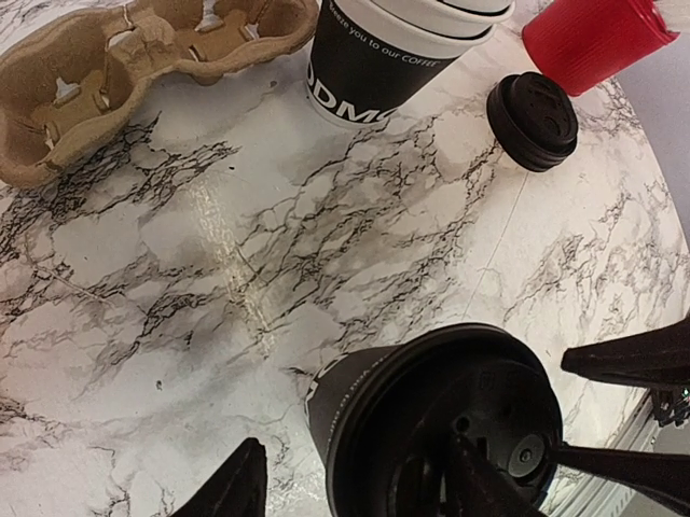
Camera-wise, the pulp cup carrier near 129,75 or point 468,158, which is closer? pulp cup carrier near 129,75
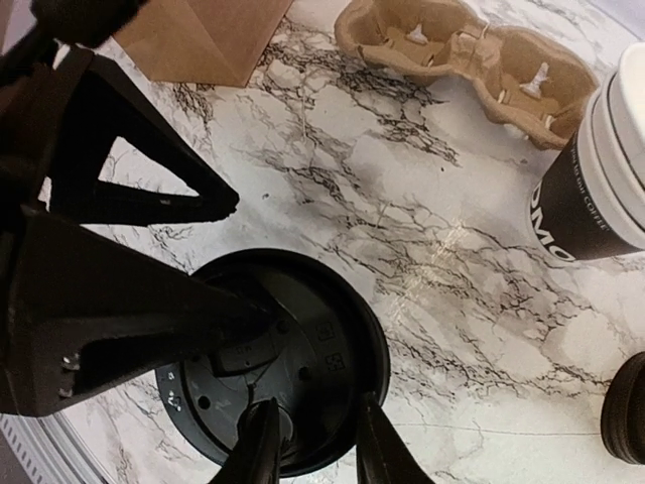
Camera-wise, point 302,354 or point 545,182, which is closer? point 302,354
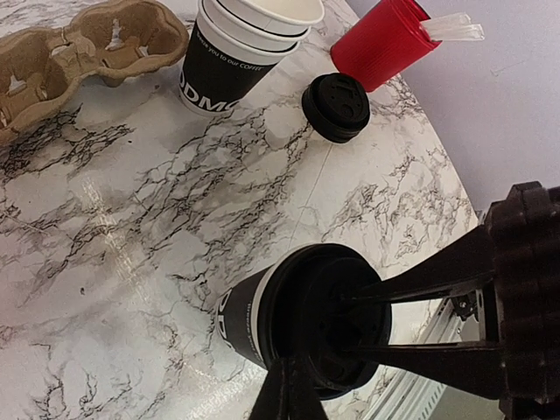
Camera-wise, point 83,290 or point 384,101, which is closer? point 83,290
